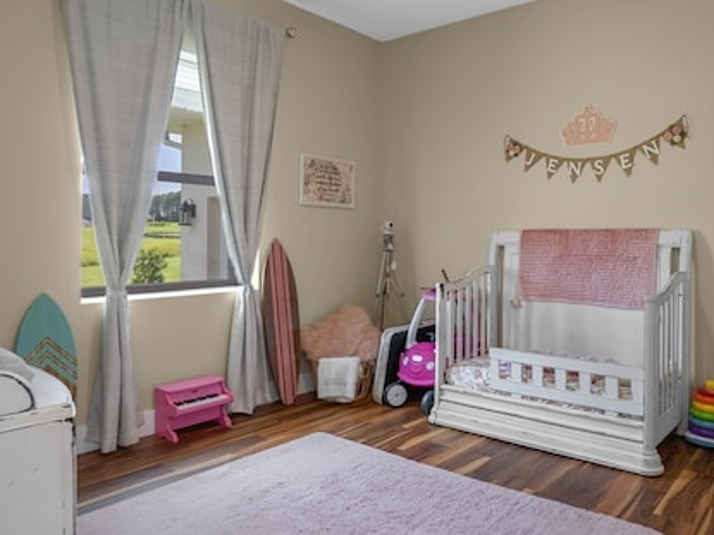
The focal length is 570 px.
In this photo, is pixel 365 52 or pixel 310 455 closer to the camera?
pixel 310 455

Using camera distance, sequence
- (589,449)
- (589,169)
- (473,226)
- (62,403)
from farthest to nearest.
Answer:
(473,226) → (589,169) → (589,449) → (62,403)

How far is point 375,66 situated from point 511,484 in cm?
326

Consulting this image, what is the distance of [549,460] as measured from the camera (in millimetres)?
2729

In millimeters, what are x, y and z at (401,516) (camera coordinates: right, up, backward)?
(179, -942, -2214)

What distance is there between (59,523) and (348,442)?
1.90m

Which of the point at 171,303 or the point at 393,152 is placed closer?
the point at 171,303

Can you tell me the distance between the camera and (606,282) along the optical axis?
3167 millimetres

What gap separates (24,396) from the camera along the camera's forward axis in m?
1.21

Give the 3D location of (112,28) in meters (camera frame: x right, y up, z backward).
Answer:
(-1.21, 1.20, -2.93)

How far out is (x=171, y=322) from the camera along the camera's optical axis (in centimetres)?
334

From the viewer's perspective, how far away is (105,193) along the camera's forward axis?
2.97m

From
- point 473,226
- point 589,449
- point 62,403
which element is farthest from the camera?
point 473,226

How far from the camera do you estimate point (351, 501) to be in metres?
2.36

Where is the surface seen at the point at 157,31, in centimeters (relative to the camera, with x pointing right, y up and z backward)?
(-105, 126, -310)

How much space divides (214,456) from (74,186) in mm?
1473

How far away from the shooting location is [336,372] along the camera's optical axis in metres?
3.75

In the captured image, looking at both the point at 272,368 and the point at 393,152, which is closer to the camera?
the point at 272,368

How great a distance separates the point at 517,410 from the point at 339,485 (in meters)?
1.04

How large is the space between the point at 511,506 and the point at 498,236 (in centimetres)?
187

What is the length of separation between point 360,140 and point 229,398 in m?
2.10

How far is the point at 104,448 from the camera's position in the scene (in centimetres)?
297

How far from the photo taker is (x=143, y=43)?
3.05m
